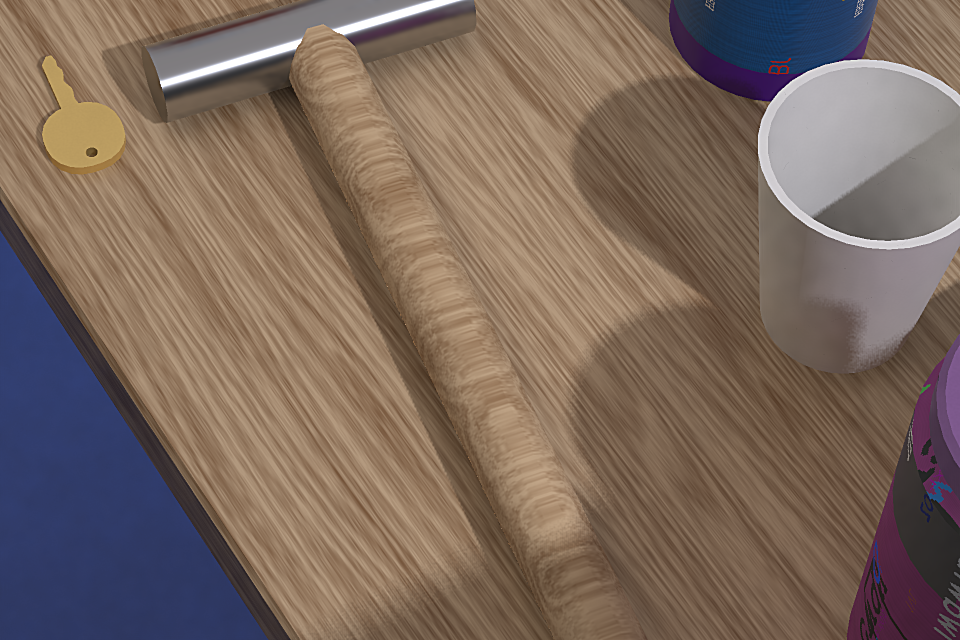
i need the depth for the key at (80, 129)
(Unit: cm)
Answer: 92.4
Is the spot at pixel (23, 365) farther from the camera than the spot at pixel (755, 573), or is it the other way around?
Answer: spot at pixel (23, 365)
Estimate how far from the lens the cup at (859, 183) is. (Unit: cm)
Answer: 88.5
